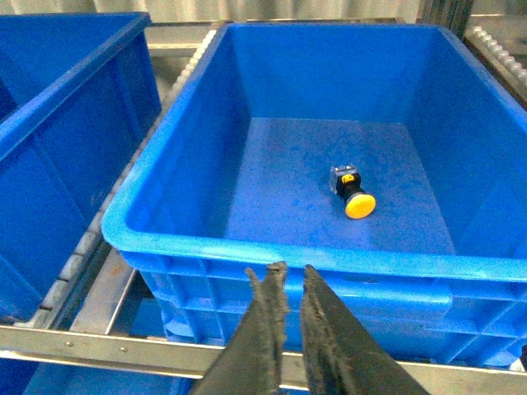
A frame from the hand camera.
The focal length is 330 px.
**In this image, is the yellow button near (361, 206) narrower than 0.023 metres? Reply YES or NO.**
NO

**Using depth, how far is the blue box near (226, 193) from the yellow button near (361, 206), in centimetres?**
about 19.3 centimetres

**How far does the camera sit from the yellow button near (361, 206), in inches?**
about 16.9 inches

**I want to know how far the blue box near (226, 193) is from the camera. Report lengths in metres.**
about 0.486 metres

